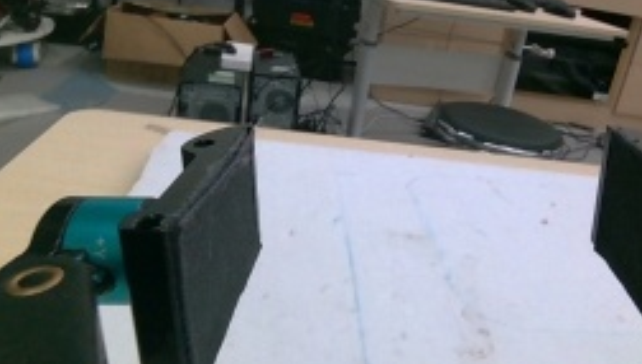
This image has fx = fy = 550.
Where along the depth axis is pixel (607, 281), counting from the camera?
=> 322 mm, roughly.
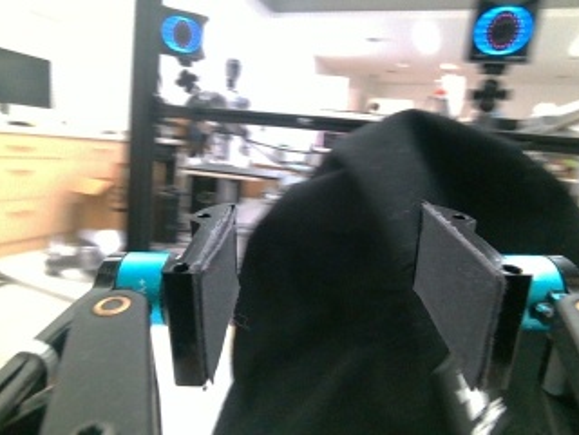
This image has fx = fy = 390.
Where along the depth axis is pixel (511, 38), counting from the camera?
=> 795 mm, roughly.
